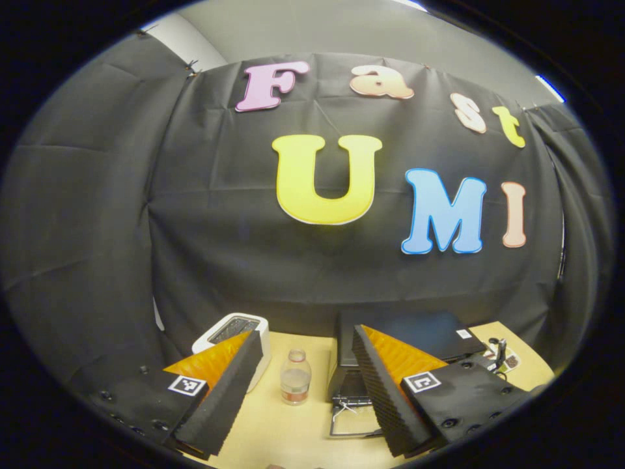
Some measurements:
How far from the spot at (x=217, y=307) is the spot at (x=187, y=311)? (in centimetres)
15.6 cm.
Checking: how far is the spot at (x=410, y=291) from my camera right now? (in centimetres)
64.8 cm.
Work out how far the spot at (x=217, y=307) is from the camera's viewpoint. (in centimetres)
71.1 cm.
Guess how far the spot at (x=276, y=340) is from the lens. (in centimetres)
65.0 cm.
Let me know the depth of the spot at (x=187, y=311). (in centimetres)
70.1 cm.
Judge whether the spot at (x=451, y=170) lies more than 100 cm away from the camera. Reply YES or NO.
NO.
